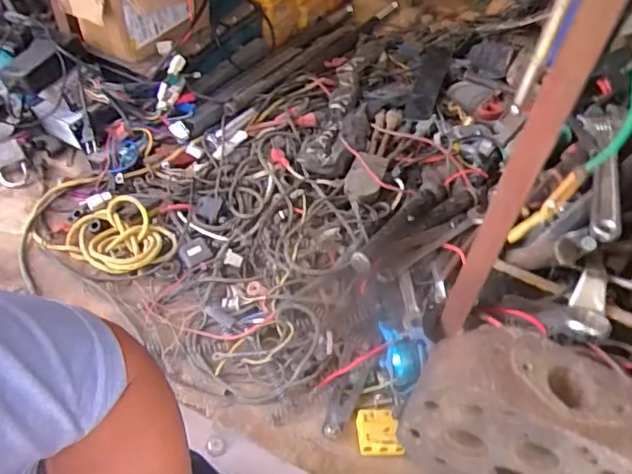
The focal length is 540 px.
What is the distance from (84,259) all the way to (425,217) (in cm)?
42.0

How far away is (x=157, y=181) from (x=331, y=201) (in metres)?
0.240

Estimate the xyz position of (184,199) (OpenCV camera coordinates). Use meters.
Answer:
(-0.172, -0.049, 0.705)

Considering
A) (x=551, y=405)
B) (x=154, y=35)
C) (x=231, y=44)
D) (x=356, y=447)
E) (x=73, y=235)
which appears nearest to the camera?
(x=551, y=405)

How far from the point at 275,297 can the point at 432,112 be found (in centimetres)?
41.7

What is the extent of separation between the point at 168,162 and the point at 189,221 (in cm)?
10.7

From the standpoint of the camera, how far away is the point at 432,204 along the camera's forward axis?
679 mm

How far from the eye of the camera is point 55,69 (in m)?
0.729

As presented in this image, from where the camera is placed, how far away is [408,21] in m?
1.127

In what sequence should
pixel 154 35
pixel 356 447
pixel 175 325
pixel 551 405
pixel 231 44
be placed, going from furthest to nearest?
pixel 231 44, pixel 154 35, pixel 175 325, pixel 356 447, pixel 551 405

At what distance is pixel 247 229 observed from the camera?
2.253ft

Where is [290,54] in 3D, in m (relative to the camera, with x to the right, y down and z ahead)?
(-0.045, -0.322, 0.947)

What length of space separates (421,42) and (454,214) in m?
0.490

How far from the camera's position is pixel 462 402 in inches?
16.82

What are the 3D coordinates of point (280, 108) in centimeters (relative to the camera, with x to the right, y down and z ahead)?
(-5.4, -19.7, 82.7)

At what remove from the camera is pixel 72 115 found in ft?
2.447

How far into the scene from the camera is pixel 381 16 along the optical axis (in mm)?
1122

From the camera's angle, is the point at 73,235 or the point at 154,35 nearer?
the point at 73,235

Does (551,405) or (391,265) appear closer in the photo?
(551,405)

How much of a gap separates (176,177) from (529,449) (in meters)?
0.534

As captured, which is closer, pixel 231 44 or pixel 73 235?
pixel 73 235

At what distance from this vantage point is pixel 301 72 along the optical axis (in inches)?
35.90

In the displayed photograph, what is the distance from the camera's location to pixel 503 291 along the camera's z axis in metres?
0.577
